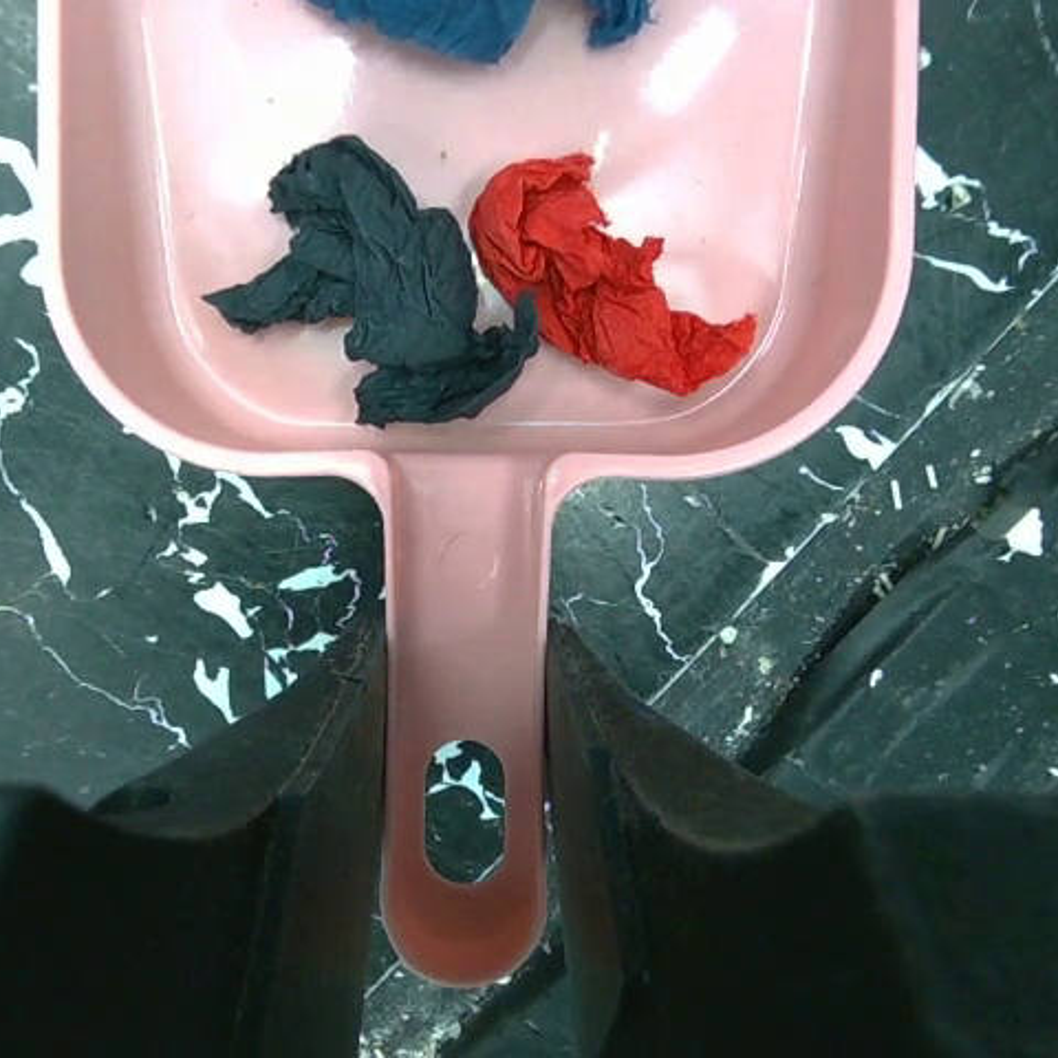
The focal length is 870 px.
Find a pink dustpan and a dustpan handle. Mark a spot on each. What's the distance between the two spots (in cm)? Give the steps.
Pink dustpan: at (750, 126), depth ≈ 16.0 cm
Dustpan handle: at (466, 519), depth ≈ 13.9 cm
Offset across the image ≈ 9.1 cm
Depth offset = 16.0 − 13.9 = 2.1 cm
Total distance = √(offset across the image² + depth offset²) = √(9.1² + 2.1²) = 9.3 cm
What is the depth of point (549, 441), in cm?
16.2
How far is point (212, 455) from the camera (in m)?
0.137
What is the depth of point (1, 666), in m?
0.188
